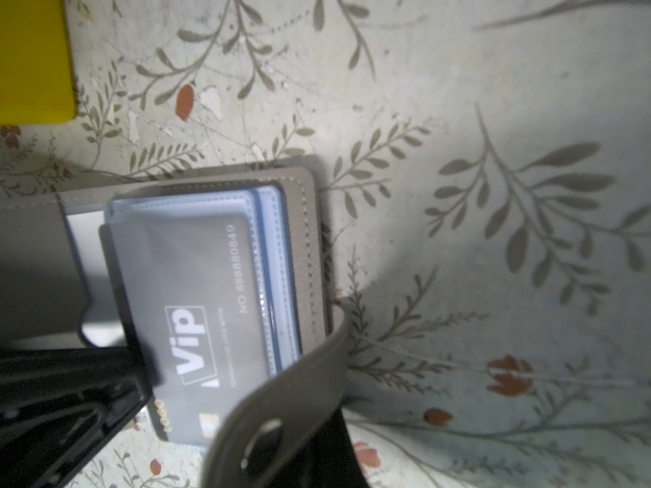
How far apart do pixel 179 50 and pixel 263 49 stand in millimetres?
31

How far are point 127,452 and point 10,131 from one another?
16.3 cm

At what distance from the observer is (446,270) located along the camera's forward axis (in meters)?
0.077

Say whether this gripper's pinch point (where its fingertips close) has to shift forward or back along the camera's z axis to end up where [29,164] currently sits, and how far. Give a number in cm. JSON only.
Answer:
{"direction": "forward", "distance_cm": 2.6}

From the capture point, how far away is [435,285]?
3.12 inches

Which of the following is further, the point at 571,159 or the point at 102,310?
the point at 102,310

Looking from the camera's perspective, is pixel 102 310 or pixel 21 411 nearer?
pixel 21 411

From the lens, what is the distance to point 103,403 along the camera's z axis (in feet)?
0.293

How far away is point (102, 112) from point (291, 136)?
8.0cm

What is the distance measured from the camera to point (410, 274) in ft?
0.265

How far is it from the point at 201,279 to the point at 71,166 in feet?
0.277

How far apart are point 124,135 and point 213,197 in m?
0.054

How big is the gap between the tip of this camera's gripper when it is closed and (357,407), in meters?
0.016

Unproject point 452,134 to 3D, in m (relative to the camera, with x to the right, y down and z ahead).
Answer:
(0.032, -0.026, 0.069)

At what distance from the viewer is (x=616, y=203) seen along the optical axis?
0.207 feet

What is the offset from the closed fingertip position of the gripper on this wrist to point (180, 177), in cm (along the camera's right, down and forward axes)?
(-4.9, -7.1, 0.2)

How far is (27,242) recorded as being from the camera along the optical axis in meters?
0.097

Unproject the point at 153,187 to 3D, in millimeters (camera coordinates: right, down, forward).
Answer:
(-60, -19, 93)

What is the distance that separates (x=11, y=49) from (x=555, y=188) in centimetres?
16.0

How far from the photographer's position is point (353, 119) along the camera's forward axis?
76 millimetres

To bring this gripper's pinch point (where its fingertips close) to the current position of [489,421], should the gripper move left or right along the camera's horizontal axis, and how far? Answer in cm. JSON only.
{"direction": "right", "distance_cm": 5.2}

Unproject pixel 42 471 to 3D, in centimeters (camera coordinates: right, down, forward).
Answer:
(-8.5, 6.4, 8.1)

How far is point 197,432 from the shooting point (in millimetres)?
106

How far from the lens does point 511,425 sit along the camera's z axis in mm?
82
